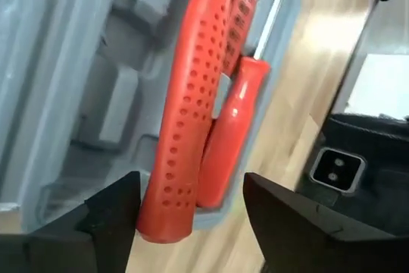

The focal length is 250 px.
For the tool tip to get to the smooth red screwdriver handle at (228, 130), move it two centimetres to the right, two centimetres up and three centimetres forward.
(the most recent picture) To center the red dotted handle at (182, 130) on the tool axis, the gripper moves one centimetre to the left and three centimetres up.
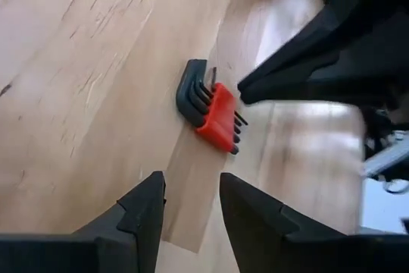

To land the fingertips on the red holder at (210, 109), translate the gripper one centimetre to the right, two centimetres up and four centimetres forward.
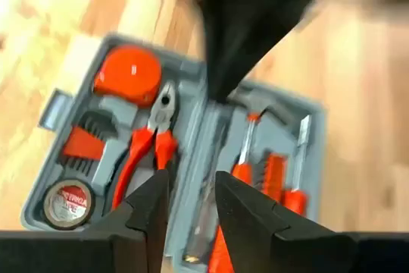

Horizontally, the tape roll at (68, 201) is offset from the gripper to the left.
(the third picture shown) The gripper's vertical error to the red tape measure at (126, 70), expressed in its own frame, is four centimetres up.
